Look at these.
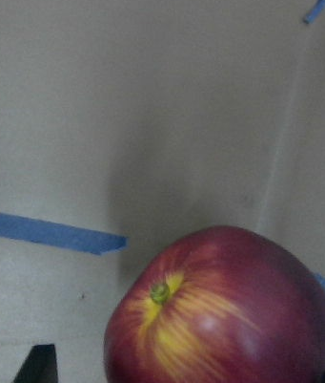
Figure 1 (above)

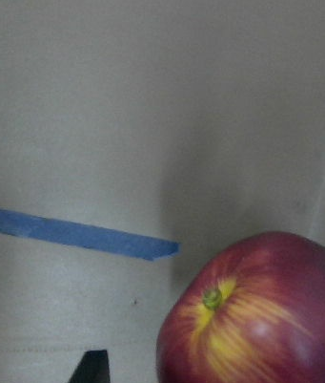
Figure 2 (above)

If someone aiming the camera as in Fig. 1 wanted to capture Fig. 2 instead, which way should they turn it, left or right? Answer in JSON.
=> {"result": "left"}
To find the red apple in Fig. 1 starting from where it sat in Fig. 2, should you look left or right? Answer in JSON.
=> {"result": "left"}
